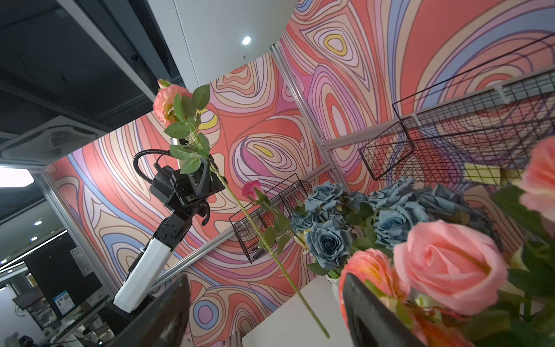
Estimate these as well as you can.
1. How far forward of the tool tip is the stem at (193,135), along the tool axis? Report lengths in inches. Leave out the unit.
11.7
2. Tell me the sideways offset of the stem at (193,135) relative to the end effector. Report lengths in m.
0.145 left
